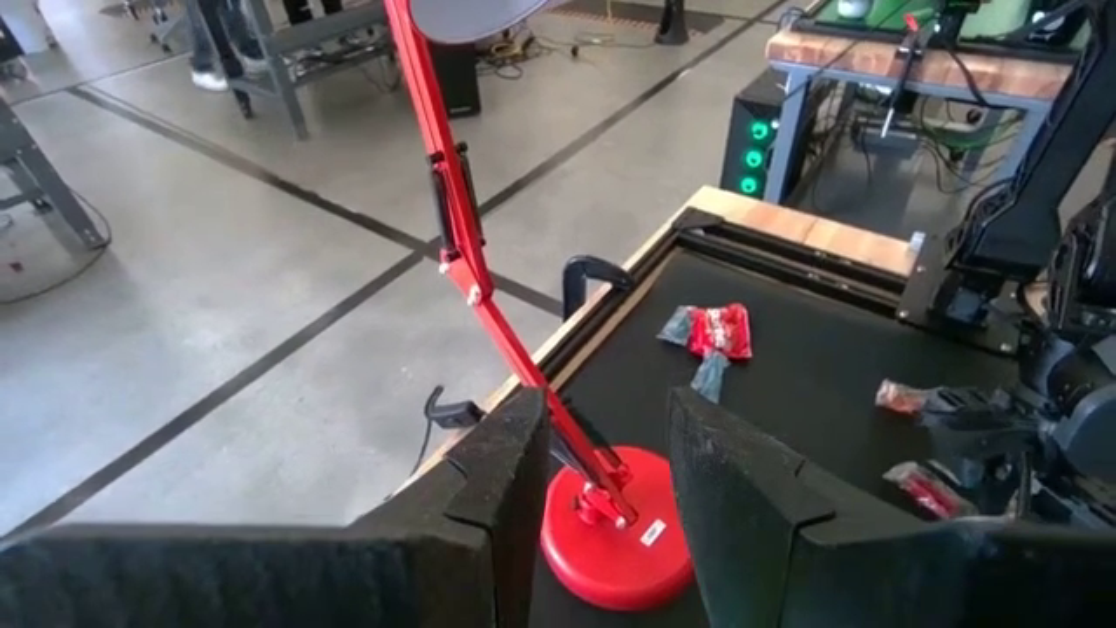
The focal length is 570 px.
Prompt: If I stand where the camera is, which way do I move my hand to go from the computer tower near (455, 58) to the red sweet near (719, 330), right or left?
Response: Right.

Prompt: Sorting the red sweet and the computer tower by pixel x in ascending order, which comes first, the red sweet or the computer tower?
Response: The computer tower.

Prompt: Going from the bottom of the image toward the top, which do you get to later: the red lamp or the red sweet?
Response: The red sweet.

